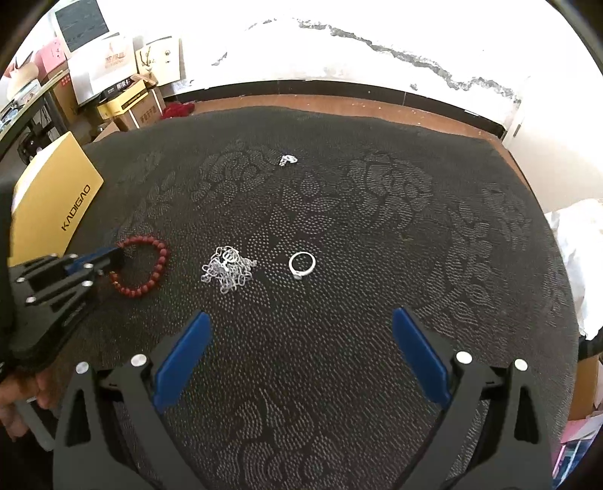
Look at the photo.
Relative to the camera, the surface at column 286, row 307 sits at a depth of 154 millimeters.
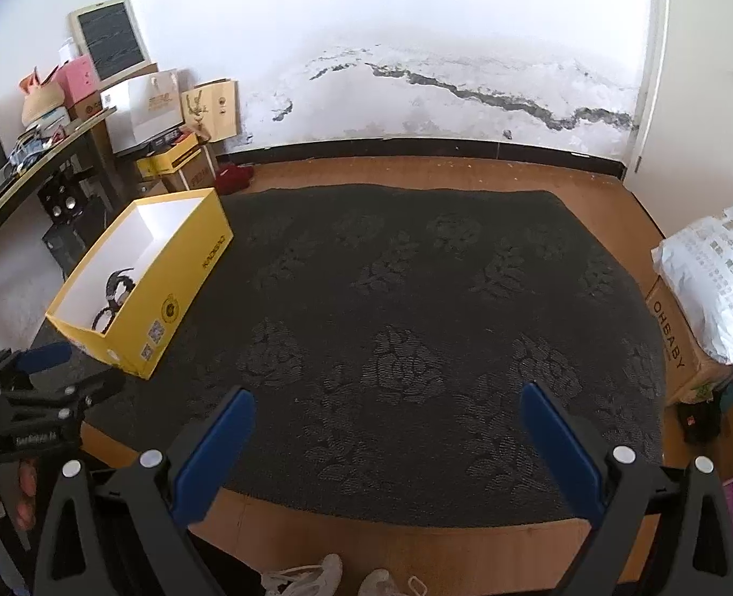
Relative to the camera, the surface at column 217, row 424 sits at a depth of 86 millimeters.
